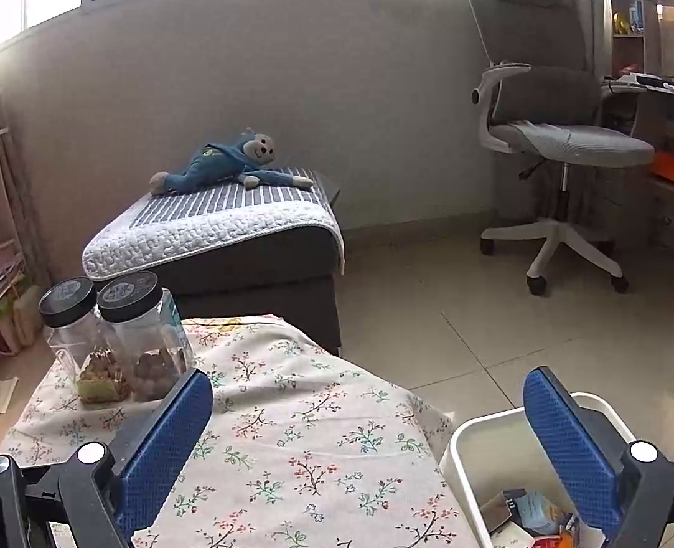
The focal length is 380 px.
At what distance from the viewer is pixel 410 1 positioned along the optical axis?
43.85 inches

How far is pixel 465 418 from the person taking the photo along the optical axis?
0.72 meters

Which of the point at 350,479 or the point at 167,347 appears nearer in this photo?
the point at 350,479

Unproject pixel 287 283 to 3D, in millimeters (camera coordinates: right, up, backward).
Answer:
(-102, -20, -796)

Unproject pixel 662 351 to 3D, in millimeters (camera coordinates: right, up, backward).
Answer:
(885, -223, -758)

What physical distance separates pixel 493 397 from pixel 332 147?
977mm

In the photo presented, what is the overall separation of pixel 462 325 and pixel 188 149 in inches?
41.67

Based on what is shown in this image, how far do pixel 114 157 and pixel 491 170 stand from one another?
1.47 meters

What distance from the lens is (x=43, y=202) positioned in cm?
115.6

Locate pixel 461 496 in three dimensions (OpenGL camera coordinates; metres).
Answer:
(0.122, -0.229, -0.331)

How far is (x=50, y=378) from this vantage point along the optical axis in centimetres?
51.3

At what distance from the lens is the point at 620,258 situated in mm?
1228

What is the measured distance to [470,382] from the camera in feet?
2.67

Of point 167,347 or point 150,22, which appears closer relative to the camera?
point 167,347

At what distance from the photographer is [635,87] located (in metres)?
0.92

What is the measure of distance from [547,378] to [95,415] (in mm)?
550

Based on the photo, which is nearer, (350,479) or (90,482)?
(90,482)

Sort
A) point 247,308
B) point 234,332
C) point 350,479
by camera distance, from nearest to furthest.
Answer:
point 350,479 < point 234,332 < point 247,308

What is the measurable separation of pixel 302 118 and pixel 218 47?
39.7 centimetres

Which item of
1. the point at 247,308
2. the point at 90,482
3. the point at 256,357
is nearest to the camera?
the point at 90,482

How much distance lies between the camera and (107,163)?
1170 mm

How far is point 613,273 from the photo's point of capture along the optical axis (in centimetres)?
103.5

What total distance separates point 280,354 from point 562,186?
1131mm
